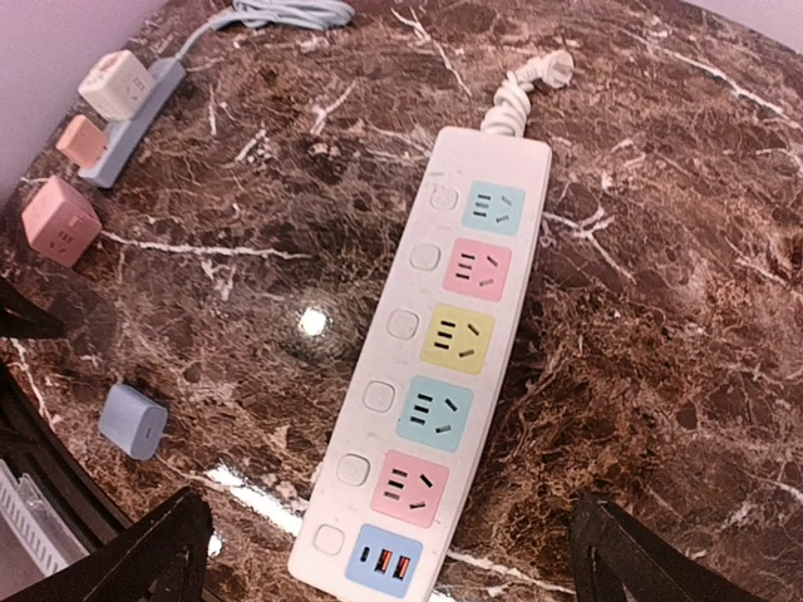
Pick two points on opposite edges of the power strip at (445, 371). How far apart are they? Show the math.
Physical size ~ 7.7 cm
Edges: (364, 344), (498, 390)
Size in the image = sqrt((498 - 364)**2 + (390 - 344)**2) = 142 px
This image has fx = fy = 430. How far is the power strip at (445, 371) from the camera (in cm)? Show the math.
Depth = focal length * physical size / size in the image = 430 * 7.7 / 142 = 23.3 cm
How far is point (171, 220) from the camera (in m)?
0.342
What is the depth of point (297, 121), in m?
0.350
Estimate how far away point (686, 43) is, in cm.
30.7
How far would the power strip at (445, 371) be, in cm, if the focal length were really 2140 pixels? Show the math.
Depth = focal length * physical size / size in the image = 2140 * 7.7 / 142 = 116.0 cm
